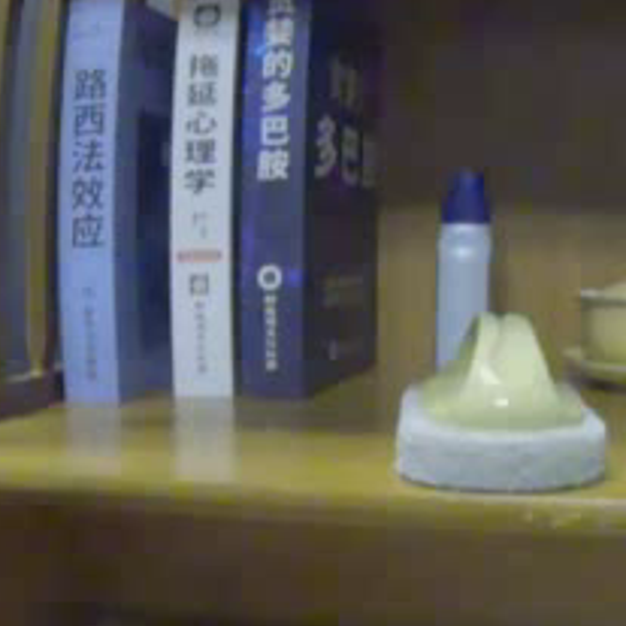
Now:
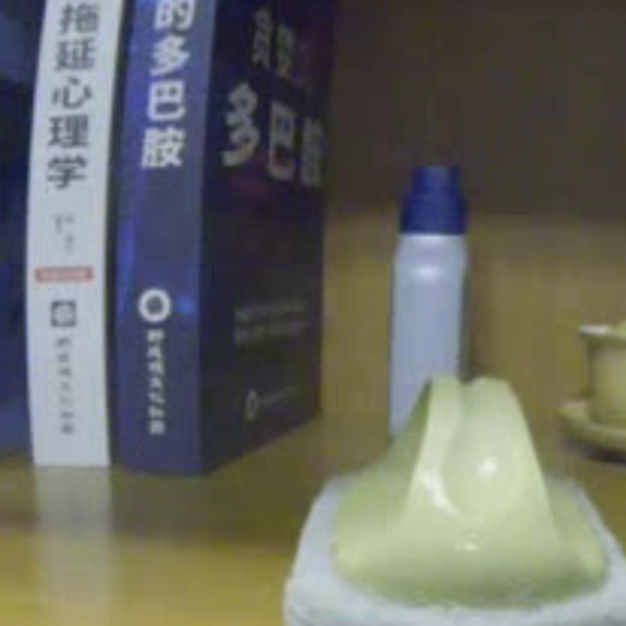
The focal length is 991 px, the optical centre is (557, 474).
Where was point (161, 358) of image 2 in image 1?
[275, 315]
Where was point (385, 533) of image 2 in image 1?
[455, 399]
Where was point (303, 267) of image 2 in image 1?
[366, 249]
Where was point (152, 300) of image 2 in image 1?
[268, 274]
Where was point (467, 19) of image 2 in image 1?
[486, 53]
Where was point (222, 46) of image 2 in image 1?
[312, 89]
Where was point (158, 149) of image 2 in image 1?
[270, 166]
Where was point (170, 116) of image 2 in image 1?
[278, 141]
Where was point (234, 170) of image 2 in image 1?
[322, 179]
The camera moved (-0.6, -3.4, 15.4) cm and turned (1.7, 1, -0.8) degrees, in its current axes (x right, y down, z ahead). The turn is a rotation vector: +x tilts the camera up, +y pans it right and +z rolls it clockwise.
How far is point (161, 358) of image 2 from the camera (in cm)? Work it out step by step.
Same point in image 1: (275, 315)
Lens distortion: too large to triangulate
Depth: about 35.5 cm
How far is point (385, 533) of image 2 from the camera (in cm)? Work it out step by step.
Same point in image 1: (455, 399)
Lens distortion: too large to triangulate
Depth: about 19.2 cm
